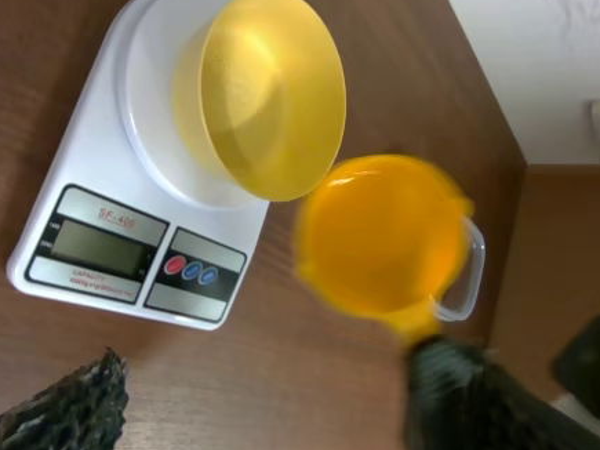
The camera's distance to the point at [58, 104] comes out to 9.8 in.
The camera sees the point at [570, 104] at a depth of 28.8 in.
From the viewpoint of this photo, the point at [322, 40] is 11.2 in away.
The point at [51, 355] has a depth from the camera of 10.2 in.
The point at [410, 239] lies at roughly 7.5 in from the camera.
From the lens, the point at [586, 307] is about 32.2 in away.
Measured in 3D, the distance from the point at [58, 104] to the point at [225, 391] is 9.7 in.
